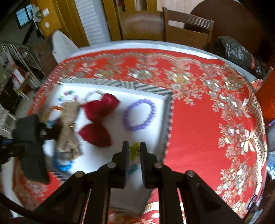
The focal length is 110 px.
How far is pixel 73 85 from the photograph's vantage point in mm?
275

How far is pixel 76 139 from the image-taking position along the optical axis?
188 mm

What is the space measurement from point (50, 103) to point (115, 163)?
0.30 meters

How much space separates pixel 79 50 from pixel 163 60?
0.46 metres

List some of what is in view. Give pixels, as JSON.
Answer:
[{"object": "black bag", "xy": [238, 53]}, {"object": "purple bracelet", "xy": [140, 117]}]

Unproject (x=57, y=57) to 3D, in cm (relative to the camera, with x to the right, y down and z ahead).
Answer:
(-68.3, -54.1, 65.1)

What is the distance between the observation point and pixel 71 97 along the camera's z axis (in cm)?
26.1

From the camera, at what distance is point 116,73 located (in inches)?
11.31

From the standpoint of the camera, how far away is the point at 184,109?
0.691 feet

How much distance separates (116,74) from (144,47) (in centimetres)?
19.8

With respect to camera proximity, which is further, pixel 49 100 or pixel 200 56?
pixel 200 56

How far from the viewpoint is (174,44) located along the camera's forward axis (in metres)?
0.36

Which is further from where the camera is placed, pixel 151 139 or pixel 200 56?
pixel 200 56

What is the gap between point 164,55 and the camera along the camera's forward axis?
0.32 meters

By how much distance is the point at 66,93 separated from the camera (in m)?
0.27

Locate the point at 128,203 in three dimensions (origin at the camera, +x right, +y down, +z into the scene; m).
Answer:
(-0.008, 0.147, 0.138)

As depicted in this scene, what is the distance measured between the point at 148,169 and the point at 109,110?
152mm

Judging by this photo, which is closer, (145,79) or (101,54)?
(145,79)
